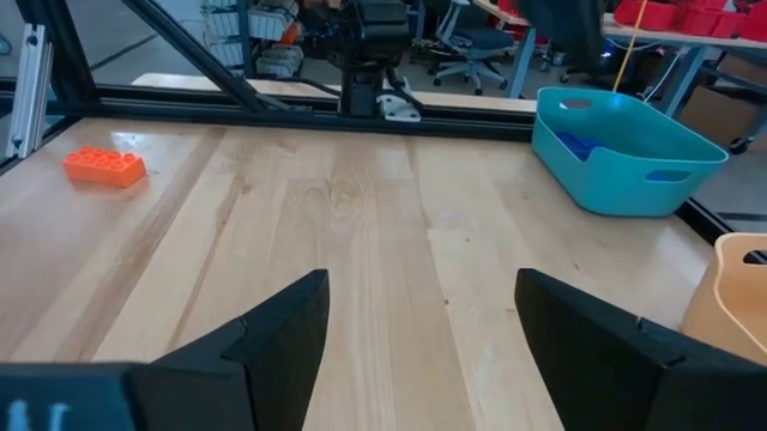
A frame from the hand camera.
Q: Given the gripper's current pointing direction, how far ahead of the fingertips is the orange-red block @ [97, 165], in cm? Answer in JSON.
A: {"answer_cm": 26.5}
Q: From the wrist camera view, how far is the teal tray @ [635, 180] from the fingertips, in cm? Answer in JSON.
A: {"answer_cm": 36.0}
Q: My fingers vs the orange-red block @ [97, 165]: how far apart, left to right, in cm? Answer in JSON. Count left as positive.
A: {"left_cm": 28.7}
